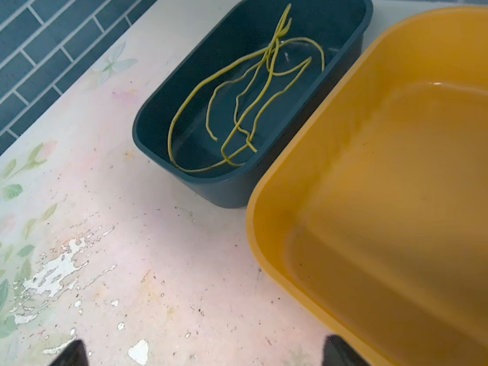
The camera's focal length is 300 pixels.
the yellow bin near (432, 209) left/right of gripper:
Right.
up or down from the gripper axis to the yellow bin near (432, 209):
Down.
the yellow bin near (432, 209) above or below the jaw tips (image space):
Above.
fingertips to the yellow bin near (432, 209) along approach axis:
12.6 centimetres.
